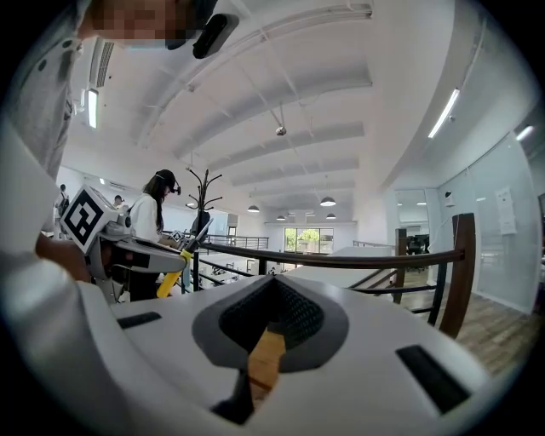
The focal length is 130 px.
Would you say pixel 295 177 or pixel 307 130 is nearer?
pixel 307 130

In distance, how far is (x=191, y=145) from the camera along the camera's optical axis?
3407 mm

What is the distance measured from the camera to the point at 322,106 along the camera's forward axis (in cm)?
219.1

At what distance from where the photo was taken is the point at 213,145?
3.590 meters

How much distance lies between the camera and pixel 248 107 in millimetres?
2355

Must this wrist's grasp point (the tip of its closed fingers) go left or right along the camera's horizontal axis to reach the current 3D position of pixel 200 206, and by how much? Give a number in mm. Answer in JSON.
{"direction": "left", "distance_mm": 673}

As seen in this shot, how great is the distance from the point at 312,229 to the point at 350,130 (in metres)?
4.932

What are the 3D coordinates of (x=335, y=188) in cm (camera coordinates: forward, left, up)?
(545.0, -284.6, 119.2)

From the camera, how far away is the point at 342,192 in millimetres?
5839

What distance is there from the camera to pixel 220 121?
2693 millimetres

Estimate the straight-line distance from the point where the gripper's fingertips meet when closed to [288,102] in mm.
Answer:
3000

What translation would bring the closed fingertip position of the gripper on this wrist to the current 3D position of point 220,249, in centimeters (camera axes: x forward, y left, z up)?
(113.8, 54.7, -31.3)

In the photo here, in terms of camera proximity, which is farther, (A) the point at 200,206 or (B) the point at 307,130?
(B) the point at 307,130

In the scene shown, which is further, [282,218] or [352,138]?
[282,218]

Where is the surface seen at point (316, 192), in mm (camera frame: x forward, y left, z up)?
(5760, -1996, 1060)

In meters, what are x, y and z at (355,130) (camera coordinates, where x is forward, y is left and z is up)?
(2.707, -2.183, 2.241)

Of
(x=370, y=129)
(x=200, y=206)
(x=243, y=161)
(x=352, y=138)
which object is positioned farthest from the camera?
(x=243, y=161)

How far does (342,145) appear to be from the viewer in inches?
130.24

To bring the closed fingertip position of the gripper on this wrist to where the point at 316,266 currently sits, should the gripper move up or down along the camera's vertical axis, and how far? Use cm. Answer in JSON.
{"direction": "down", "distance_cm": 32.3}

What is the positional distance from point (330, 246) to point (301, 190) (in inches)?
130.30

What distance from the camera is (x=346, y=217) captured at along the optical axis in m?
6.316

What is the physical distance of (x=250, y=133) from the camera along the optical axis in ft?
10.492

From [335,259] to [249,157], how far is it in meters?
4.172

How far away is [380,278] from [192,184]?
6.591 meters

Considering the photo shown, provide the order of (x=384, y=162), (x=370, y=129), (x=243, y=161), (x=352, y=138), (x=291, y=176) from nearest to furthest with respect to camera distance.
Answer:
(x=384, y=162), (x=370, y=129), (x=352, y=138), (x=243, y=161), (x=291, y=176)

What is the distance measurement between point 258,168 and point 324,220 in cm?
429.0

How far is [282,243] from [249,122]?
231.64 inches
